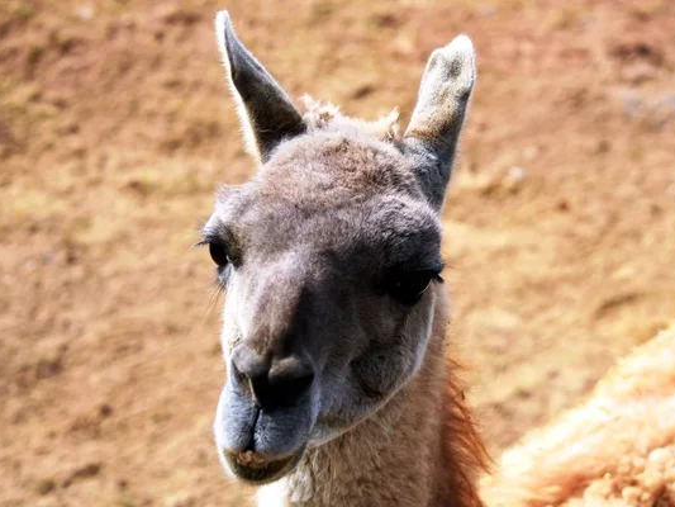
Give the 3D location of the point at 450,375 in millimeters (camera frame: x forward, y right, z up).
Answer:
(4135, 524, -568)

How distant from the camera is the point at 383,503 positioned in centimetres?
359

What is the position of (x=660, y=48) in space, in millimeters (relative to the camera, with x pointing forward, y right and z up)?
(10553, 3827, 2424)

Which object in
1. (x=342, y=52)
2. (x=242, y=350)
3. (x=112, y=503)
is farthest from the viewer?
(x=342, y=52)

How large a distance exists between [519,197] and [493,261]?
1036 mm

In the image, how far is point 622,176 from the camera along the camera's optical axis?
9.21 m

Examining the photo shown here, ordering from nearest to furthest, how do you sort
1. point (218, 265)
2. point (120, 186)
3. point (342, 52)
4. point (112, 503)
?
1. point (218, 265)
2. point (112, 503)
3. point (120, 186)
4. point (342, 52)

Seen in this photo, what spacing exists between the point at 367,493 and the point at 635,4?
9.31 m

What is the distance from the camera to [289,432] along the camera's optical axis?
3038mm

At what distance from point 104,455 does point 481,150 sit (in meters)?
5.10

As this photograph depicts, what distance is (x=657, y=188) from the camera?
9.07m

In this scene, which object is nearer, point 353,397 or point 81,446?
point 353,397

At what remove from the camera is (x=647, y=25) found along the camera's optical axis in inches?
428

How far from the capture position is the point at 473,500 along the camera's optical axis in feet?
13.0

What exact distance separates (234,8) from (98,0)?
5.75 feet

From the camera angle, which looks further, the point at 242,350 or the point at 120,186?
the point at 120,186

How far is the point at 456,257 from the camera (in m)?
8.33

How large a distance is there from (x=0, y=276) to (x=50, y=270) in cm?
43

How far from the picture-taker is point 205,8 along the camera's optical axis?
36.9 feet

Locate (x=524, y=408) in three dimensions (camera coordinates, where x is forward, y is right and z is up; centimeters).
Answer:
(703, 148, -123)

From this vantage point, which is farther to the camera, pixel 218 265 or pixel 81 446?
pixel 81 446

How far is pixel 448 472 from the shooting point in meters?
3.95

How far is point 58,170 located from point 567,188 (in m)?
5.27
